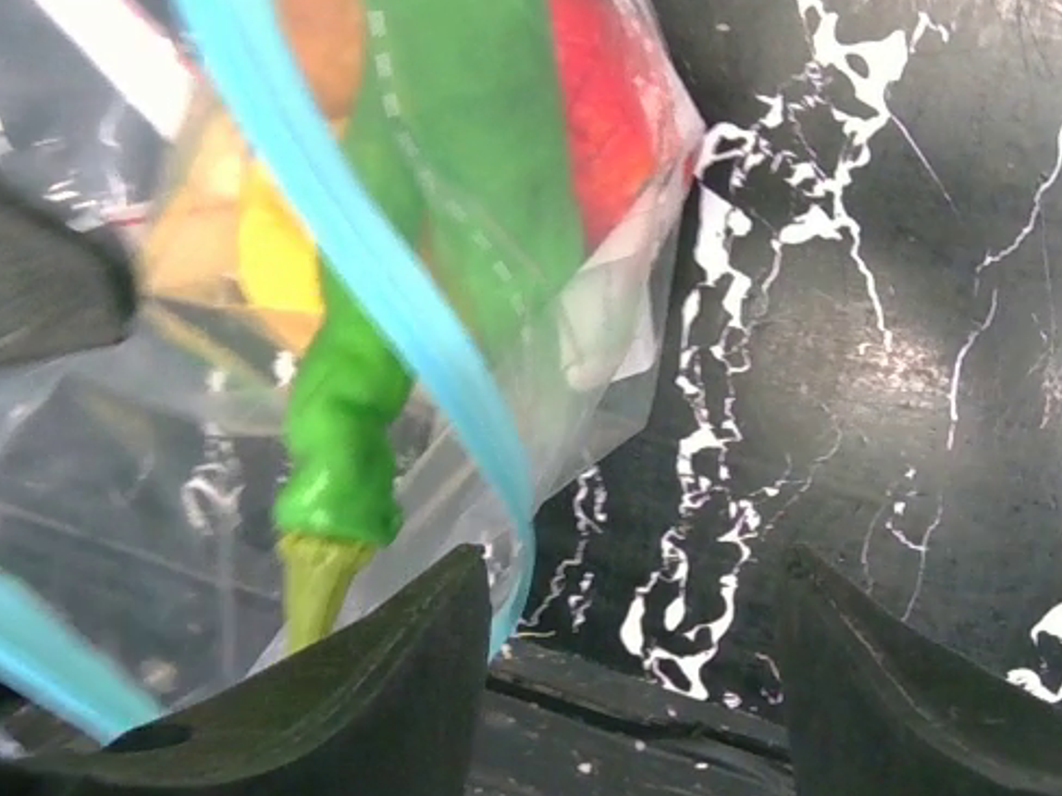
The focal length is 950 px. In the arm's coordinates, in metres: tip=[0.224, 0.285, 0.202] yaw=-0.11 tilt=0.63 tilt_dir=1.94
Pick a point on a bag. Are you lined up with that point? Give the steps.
Bag: at (353, 346)
Where the gripper would land if lowered straight down: (803, 335)
Gap right in the image ≈ -0.065 m
Gap up in the image ≈ 0.025 m
Image right, in the arm's axes = (cos(yaw), sin(yaw)) = (cos(-0.11), sin(-0.11)) = (0.994, -0.110)
Image up, in the arm's axes = (-sin(yaw), cos(yaw)) = (0.110, 0.994)
Move = gap right · image right + gap up · image up = -0.065 · (0.994, -0.110) + 0.025 · (0.110, 0.994) = (-0.062, 0.032) m
New position = tip + move = (0.224, 0.285) + (-0.062, 0.032) = (0.162, 0.317) m
Distance to move = √((-0.062)² + 0.032²) = 0.070 m
Lined up (within 0.02 m)? 0.070 ≥ 0.02, so no
